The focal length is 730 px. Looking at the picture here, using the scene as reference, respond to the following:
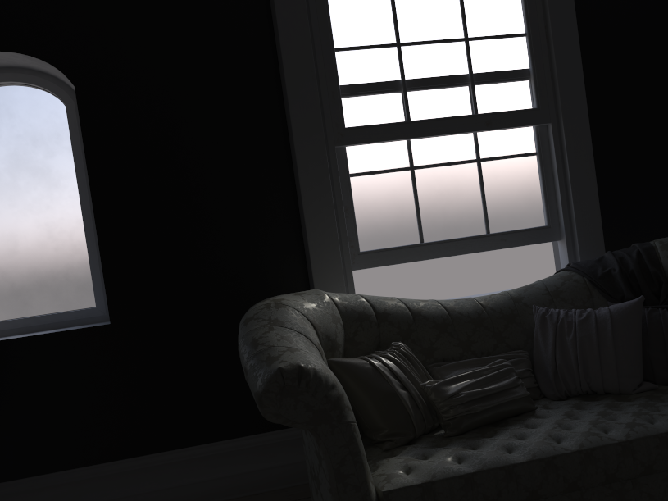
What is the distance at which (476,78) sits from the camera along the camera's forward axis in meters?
4.40

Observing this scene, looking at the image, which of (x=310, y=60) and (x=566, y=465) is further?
(x=310, y=60)

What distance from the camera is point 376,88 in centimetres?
427

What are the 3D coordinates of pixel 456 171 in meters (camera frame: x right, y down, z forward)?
(0.74, -0.47, 4.42)

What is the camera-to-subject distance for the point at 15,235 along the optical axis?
4.23m

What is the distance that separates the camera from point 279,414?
2517 mm

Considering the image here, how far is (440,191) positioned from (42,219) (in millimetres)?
2356

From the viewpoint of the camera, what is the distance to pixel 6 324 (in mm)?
4161

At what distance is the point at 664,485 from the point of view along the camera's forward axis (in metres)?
2.83

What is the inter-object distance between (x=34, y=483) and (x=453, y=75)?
330 centimetres

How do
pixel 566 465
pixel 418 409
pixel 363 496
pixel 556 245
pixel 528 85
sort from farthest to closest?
pixel 556 245, pixel 528 85, pixel 418 409, pixel 566 465, pixel 363 496

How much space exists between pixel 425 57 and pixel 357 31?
43 centimetres

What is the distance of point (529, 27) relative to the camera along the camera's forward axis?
446 cm

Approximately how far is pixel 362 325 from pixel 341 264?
682mm

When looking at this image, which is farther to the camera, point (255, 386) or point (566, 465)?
point (566, 465)

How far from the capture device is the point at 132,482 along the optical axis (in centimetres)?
397

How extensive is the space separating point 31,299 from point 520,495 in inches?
117

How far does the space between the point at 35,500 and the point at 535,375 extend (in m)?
2.72

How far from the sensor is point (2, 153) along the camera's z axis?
166 inches

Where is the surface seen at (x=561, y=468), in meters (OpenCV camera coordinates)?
(0.87, 0.83, 2.74)

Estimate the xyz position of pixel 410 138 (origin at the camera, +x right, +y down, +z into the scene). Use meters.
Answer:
(0.45, -0.66, 4.28)

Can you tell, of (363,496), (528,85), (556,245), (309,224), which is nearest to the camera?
(363,496)

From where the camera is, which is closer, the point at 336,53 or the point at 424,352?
the point at 424,352
